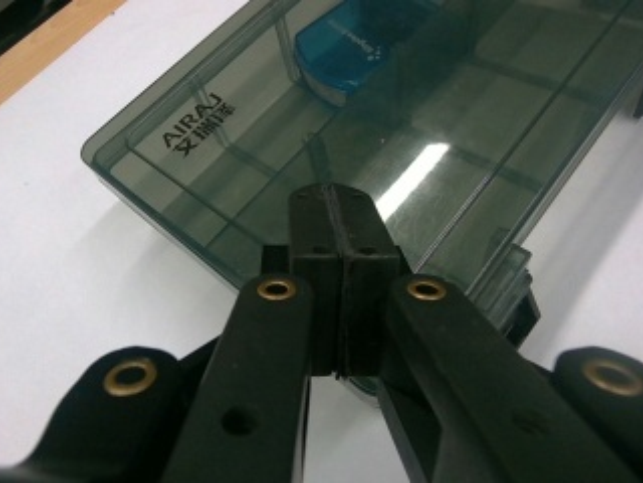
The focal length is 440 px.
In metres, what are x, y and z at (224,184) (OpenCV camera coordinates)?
(-0.043, -0.025, 0.188)

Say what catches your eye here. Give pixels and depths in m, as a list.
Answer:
- lid [475, 111]: 0.184 m

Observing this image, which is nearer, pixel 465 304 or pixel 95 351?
pixel 465 304

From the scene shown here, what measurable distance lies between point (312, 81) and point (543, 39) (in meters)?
0.105

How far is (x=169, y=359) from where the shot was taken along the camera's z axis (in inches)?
2.53

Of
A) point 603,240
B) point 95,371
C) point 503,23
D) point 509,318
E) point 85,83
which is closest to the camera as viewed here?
point 95,371

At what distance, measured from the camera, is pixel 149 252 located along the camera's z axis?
179 millimetres

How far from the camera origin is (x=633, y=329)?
134 mm

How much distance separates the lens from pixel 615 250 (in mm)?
147

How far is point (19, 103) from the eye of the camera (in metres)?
0.252

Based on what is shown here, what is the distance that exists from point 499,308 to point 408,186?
71mm

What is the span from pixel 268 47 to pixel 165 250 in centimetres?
9.8

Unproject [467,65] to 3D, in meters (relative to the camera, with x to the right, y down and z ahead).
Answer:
(0.064, -0.078, 0.197)

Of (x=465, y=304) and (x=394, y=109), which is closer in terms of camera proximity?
(x=465, y=304)

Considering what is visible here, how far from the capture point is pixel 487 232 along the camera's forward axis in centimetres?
15.6

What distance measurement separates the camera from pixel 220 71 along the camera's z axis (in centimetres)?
17.5

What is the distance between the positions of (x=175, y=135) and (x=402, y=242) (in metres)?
0.099

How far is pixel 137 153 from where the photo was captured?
16.2cm
